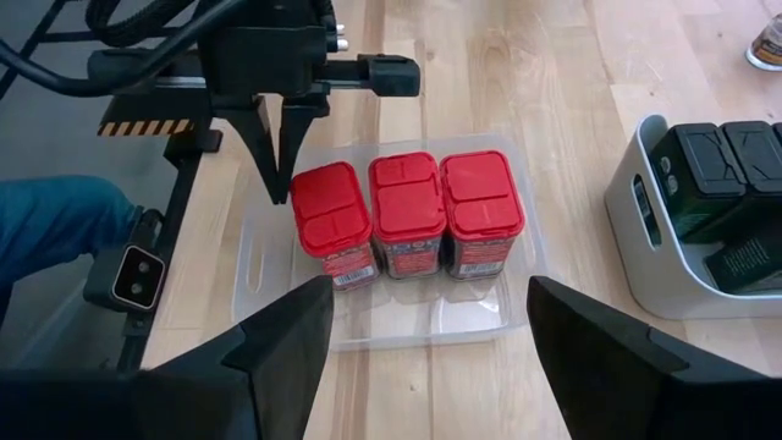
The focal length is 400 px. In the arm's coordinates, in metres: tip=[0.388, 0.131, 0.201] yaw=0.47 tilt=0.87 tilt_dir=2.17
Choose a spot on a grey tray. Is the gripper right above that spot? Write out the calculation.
Grey tray: at (635, 240)
Spot straight below the gripper: (451, 383)
Error right in the picture ~ 0.142 m
Error up in the picture ~ 0.094 m
Picture right, in the arm's axes = (cos(yaw), sin(yaw)) = (cos(0.47), sin(0.47)) = (0.892, 0.453)
Picture up, in the arm's axes = (-sin(yaw), cos(yaw)) = (-0.453, 0.892)
Move = error right * picture right + error up * picture up = 0.142 * (0.892, 0.453) + 0.094 * (-0.453, 0.892) = (0.084, 0.148) m
Goal = tip + move = (0.388, 0.131) + (0.084, 0.148) = (0.472, 0.279) m
Distance to move = sqrt(0.084**2 + 0.148**2) = 0.170 m
Lined up (within 0.02 m)? 0.170 >= 0.02, so no
